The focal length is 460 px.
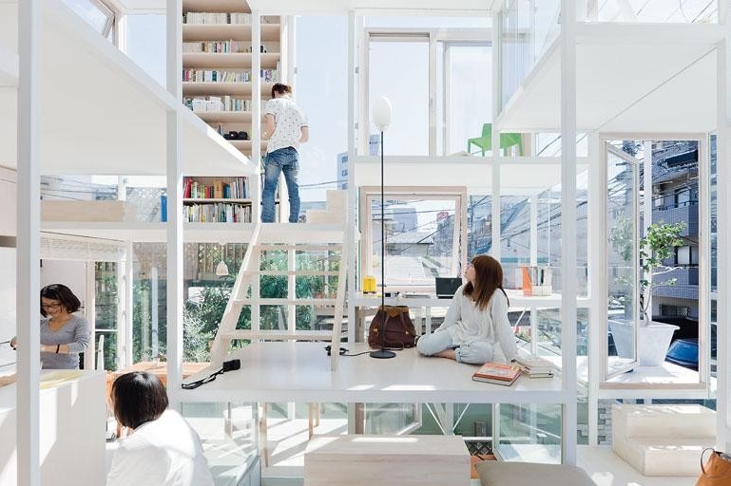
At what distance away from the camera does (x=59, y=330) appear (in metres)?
3.72

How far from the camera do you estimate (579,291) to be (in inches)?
189

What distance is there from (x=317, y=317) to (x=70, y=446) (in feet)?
10.5

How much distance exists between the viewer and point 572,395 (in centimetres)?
245

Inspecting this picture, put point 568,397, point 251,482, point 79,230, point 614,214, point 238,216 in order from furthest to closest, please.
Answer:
point 238,216 → point 614,214 → point 79,230 → point 251,482 → point 568,397

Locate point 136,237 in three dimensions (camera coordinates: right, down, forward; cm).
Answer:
(-273, -5, 569)

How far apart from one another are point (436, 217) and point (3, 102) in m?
4.12

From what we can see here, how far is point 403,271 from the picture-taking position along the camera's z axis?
17.1 ft

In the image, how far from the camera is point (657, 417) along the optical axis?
3762 millimetres

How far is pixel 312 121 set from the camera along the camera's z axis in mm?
5806

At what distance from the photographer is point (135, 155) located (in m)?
3.63

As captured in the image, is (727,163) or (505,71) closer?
(727,163)

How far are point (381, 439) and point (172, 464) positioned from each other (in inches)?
36.5

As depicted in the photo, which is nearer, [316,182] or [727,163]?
[727,163]

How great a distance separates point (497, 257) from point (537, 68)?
1.82 meters

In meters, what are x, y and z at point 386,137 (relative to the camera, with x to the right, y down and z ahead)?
(0.25, -1.19, 5.29)

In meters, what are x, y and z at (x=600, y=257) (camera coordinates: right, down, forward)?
(2.34, 0.15, 4.50)

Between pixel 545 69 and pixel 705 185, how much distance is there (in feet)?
8.31

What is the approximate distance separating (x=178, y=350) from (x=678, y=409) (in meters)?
4.06

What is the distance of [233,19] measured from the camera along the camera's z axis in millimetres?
5902

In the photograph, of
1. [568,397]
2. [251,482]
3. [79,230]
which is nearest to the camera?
[568,397]

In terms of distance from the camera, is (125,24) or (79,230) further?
(125,24)

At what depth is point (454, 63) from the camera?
17.3 feet
